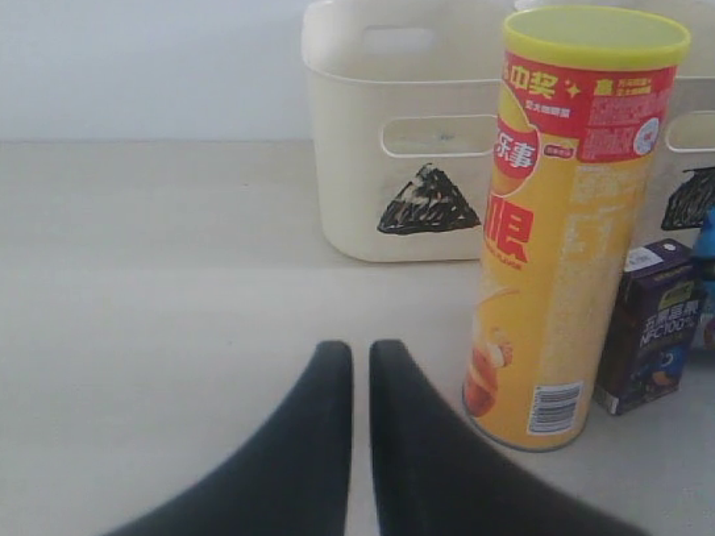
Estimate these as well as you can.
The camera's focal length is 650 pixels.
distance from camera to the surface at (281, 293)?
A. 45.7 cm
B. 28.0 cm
A.
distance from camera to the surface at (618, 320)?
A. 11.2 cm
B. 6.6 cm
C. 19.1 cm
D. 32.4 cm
D.
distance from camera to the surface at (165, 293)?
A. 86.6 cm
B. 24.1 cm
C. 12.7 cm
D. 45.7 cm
D.
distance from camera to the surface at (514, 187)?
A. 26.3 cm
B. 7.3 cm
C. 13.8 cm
A.
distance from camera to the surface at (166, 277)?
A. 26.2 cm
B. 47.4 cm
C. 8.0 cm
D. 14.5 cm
B.
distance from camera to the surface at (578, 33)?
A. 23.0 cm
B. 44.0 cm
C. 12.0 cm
A.
